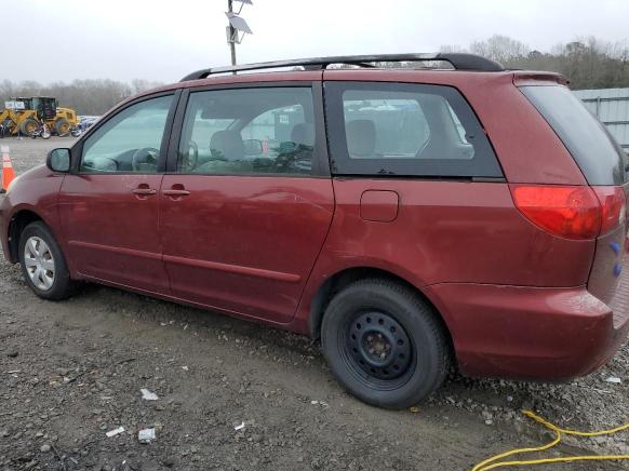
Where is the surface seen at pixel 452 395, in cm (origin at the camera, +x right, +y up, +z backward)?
(76, -89, -310)

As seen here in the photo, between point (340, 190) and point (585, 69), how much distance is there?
3809 cm

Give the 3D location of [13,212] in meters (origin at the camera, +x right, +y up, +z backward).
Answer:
(-2.47, 0.19, -4.56)

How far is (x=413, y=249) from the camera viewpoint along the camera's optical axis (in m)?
2.63

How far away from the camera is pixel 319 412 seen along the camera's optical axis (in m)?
2.95

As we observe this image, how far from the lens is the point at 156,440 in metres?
2.71

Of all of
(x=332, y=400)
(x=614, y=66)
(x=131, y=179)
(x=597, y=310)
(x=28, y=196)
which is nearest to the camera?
(x=597, y=310)

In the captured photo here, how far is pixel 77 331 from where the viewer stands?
397 cm

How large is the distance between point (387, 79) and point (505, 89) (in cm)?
59

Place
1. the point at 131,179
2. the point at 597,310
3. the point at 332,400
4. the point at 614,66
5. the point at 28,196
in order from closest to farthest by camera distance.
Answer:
the point at 597,310 < the point at 332,400 < the point at 131,179 < the point at 28,196 < the point at 614,66

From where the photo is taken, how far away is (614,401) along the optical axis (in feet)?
9.92

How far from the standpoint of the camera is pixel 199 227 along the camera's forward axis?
11.1 ft

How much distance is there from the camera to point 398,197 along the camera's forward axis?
2668mm

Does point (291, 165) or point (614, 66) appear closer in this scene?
point (291, 165)

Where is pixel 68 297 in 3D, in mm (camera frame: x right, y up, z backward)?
(-2023, -511, -4571)

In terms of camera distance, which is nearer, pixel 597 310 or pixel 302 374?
pixel 597 310

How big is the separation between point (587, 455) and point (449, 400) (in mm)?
716

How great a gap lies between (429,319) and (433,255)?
0.33 m

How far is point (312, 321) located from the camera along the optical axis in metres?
3.12

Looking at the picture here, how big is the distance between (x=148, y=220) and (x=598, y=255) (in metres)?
2.62

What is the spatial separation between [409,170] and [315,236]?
1.96ft

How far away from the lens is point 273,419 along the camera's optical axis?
2.87 metres
